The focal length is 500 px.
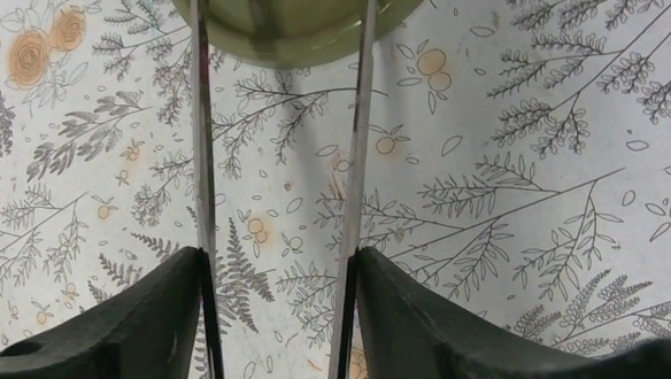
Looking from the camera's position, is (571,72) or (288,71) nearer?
(571,72)

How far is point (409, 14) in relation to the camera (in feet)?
0.772

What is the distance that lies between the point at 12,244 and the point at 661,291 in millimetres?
363

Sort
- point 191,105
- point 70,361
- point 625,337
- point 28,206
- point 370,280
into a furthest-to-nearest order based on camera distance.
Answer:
point 28,206 > point 191,105 > point 625,337 > point 370,280 > point 70,361

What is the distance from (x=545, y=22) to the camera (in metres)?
0.217

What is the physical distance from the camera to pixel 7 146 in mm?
321

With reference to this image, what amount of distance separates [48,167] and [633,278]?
324 millimetres

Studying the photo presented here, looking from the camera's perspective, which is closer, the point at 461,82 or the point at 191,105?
the point at 461,82

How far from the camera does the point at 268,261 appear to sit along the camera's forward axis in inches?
9.97

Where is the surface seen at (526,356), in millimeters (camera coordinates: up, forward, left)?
(-23, 71, -26)

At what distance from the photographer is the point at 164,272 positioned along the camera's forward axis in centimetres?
11.5

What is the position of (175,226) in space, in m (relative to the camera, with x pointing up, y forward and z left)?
(-0.021, 0.273, 0.091)

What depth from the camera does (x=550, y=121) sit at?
215 millimetres

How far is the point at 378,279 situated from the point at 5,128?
1.060ft

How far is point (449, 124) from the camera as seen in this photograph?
0.747 feet

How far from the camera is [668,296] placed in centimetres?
19.9

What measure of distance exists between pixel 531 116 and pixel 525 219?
43 mm

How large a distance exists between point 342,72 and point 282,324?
129mm

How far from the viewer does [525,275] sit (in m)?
0.215

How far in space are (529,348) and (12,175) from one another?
350mm

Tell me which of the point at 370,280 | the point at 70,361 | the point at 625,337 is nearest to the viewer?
the point at 70,361

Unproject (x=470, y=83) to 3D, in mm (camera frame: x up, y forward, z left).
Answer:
(46, 226, -58)

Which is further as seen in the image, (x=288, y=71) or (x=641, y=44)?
(x=288, y=71)
